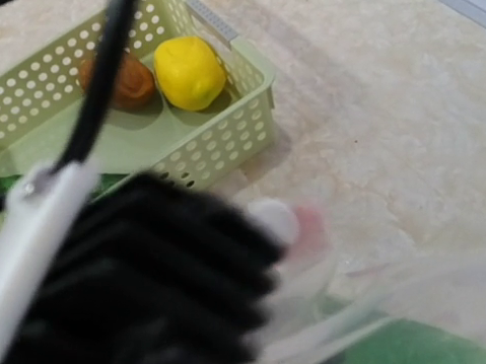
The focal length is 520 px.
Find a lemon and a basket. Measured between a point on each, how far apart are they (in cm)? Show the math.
Lemon: at (190, 75), depth ≈ 46.0 cm
Basket: at (14, 125), depth ≈ 54.4 cm
Difference in the image plane ≈ 19.1 cm
Depth difference = 54.4 − 46.0 = 8.4 cm
Straight-line distance = √(difference in the image plane² + depth difference²) = √(19.1² + 8.4²) = 20.9 cm
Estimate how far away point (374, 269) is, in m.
0.369
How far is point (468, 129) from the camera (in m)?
0.405
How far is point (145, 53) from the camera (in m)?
0.567
